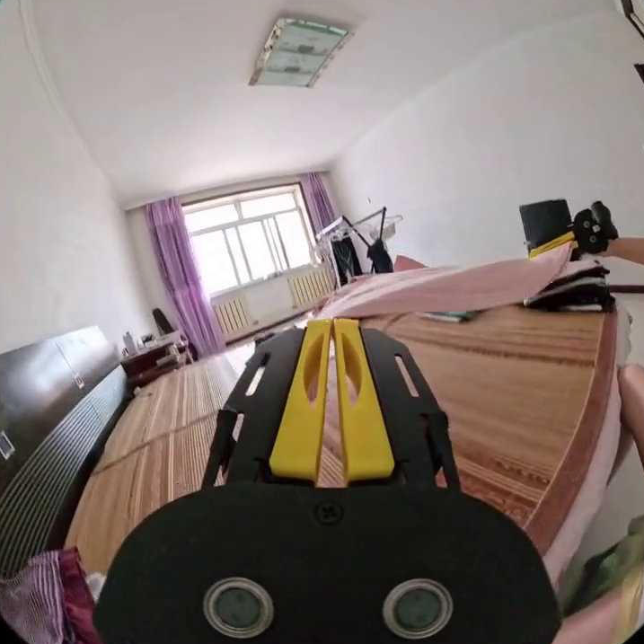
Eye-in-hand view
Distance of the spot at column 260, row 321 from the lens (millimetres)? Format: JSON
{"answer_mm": 5034}
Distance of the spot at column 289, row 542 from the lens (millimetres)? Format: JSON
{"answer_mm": 41}
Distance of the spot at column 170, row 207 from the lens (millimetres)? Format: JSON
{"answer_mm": 4005}
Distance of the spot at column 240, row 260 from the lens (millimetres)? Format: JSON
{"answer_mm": 4933}
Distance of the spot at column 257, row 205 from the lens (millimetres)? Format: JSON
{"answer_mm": 4993}
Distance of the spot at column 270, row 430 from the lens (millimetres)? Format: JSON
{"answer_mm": 72}
